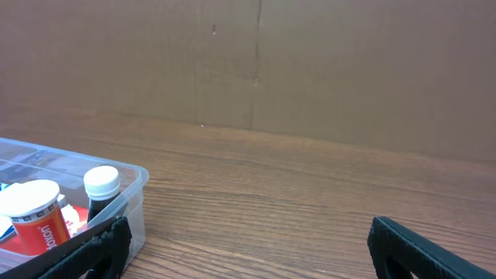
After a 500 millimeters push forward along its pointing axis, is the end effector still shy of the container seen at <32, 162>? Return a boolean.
false
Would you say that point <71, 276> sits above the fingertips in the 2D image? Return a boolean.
false
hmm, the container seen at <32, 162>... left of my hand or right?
left
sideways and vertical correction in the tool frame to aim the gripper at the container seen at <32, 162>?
282 millimeters left / 93 millimeters down
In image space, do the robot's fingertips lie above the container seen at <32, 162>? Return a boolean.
false
